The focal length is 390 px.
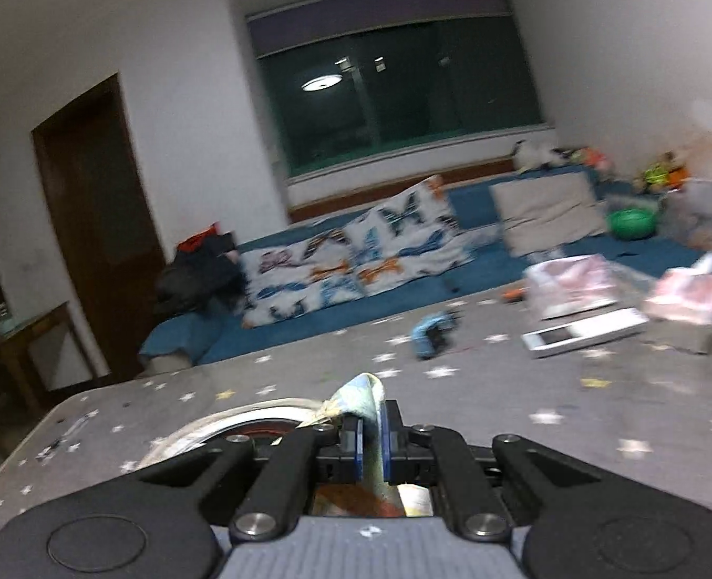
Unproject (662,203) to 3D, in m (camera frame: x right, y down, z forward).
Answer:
(1.407, -0.430, 1.368)

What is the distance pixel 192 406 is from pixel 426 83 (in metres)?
2.799

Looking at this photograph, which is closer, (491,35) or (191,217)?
(191,217)

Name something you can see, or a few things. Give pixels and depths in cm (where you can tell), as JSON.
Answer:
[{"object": "garment", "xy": [363, 398]}, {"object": "blue tape dispenser", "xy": [431, 333], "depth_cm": 49.7}]

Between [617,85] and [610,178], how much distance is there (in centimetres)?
58.2

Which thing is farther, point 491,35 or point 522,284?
point 491,35

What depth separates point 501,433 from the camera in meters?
0.325

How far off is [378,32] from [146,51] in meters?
1.648

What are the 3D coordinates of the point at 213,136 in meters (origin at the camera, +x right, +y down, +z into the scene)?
(-0.818, -0.882, 2.024)

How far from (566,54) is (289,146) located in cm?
208.6

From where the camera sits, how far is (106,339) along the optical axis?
2.363 meters

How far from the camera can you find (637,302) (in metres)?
0.448

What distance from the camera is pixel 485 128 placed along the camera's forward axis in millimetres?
2694

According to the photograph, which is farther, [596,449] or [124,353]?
[124,353]

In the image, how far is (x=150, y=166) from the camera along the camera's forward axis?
2042 millimetres

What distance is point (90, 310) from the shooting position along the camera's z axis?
229.7 cm

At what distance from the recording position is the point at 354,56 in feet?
8.303

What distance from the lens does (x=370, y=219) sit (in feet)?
6.449
